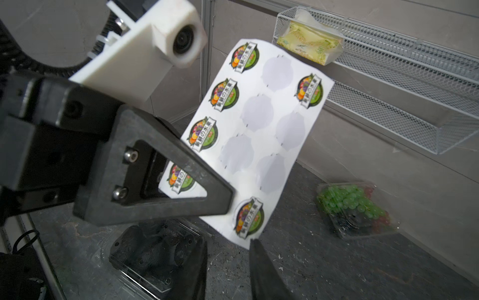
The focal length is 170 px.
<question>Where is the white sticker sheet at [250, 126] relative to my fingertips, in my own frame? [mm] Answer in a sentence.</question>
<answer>The end effector reaches the white sticker sheet with its fingertips after moving 12 mm right, 51 mm up and 46 mm forward.</answer>
